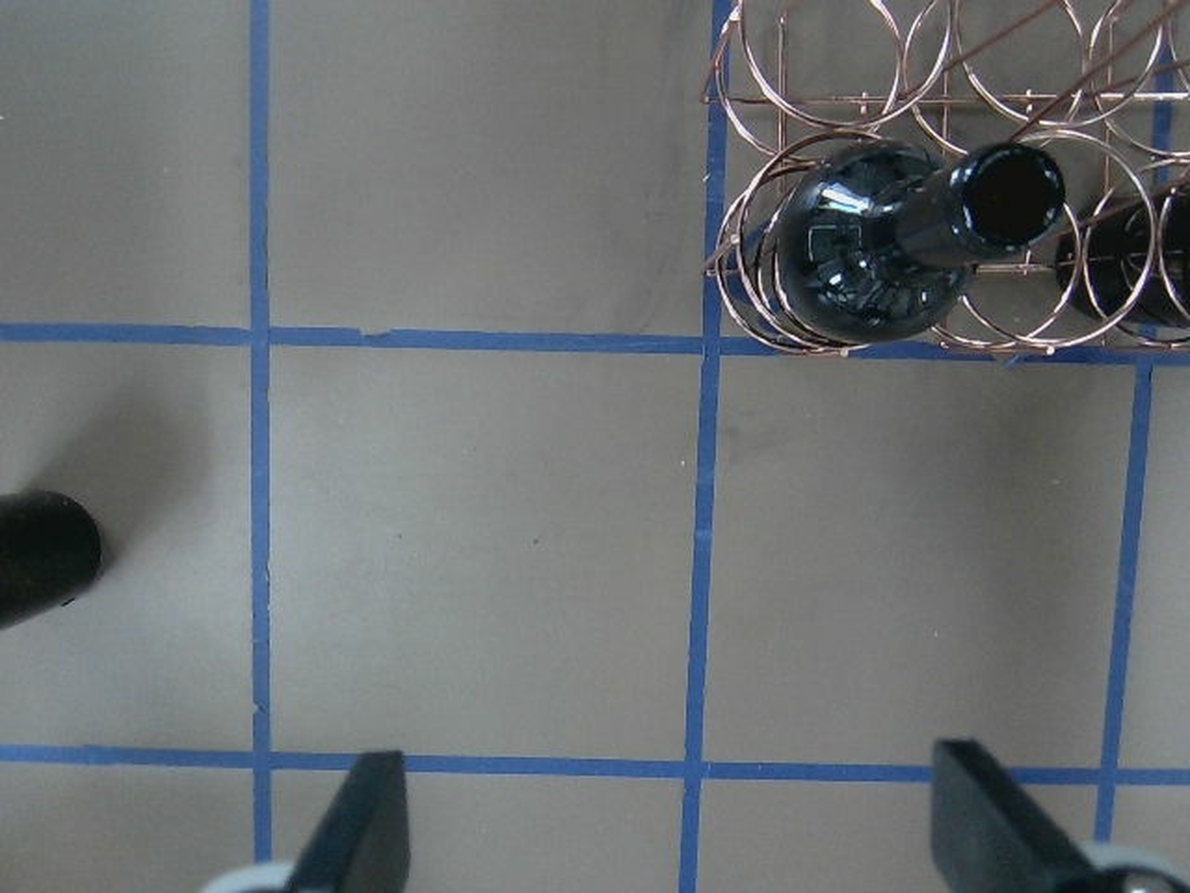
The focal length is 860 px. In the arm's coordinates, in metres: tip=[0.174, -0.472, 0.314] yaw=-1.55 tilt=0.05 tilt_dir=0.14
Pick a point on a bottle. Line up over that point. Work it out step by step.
Bottle: pixel (882, 233)
Spot straight below the gripper: (627, 530)
Gap right in the picture ≈ 0.080 m
Gap up in the picture ≈ 0.120 m
Picture right, in the arm's axes = (cos(yaw), sin(yaw)) = (cos(-1.55), sin(-1.55)) = (0.021, -1.000)
Picture up, in the arm's axes = (-sin(yaw), cos(yaw)) = (1.000, 0.021)
Move = gap right × picture right + gap up × picture up = 0.080 × (0.021, -1.000) + 0.120 × (1.000, 0.021) = (0.122, -0.077) m
Target = tip + move = (0.174, -0.472) + (0.122, -0.077) = (0.296, -0.549) m
Distance to move = √(0.122² + (-0.077)²) = 0.144 m
Lined up already (within 0.02 m)? 0.144 ≥ 0.02, so no
